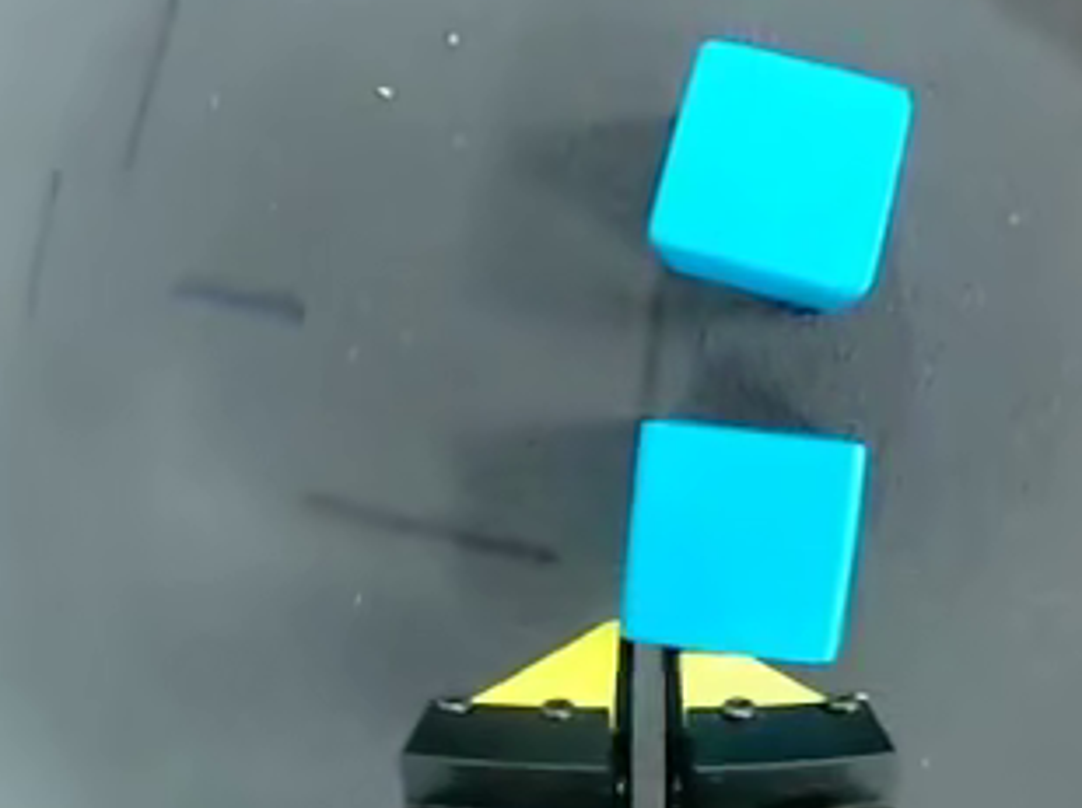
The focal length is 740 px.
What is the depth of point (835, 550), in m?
0.091
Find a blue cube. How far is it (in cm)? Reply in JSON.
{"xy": [740, 512], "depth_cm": 9.3}
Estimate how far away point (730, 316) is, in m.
0.124
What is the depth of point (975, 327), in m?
0.118
